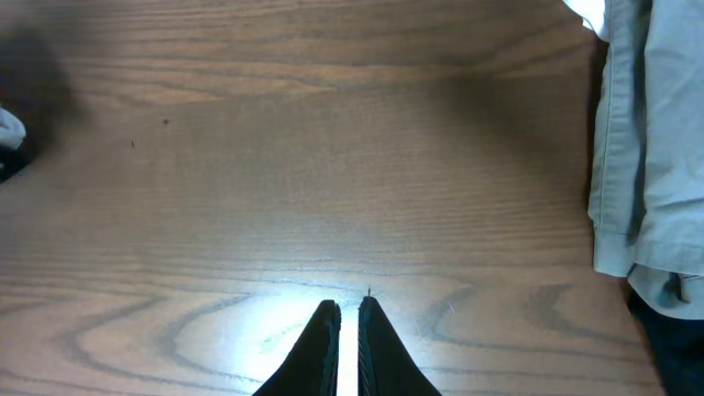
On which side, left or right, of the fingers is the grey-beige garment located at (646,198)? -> From what I can see, right.
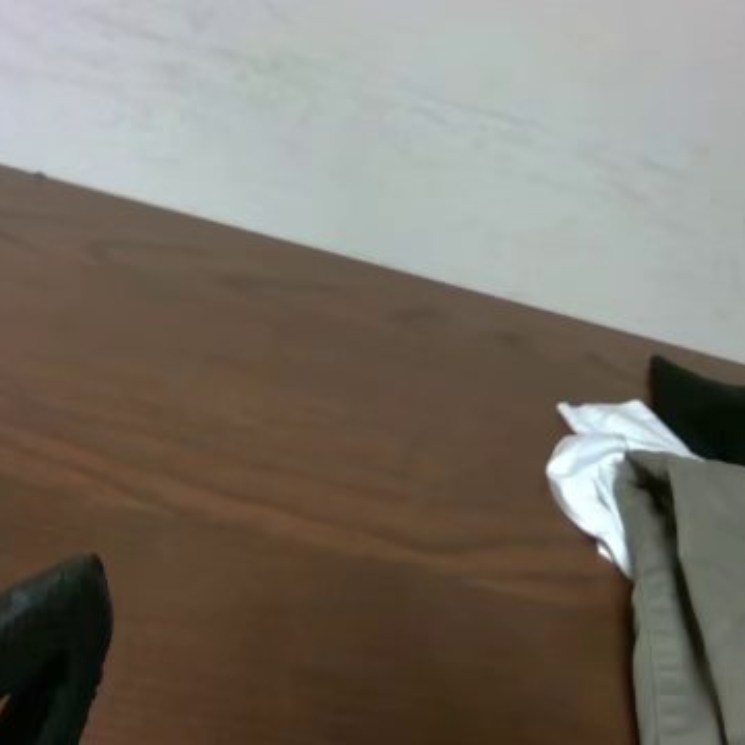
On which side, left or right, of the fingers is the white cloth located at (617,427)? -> From what I can see, right.
